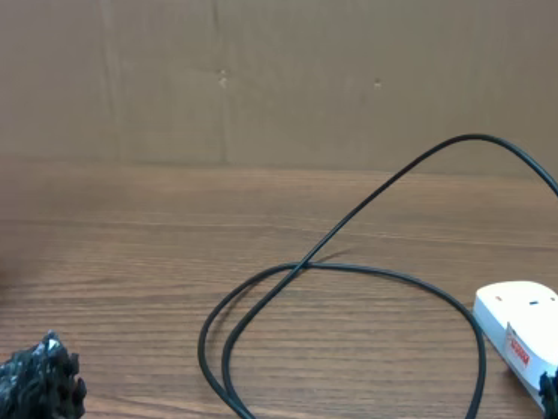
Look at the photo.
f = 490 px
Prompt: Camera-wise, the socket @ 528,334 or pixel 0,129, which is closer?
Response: the socket @ 528,334

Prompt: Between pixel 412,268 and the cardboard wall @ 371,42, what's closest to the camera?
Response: pixel 412,268

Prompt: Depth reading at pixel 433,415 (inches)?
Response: about 11.6 inches

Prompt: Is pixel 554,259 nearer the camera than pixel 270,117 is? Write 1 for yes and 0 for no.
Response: 1

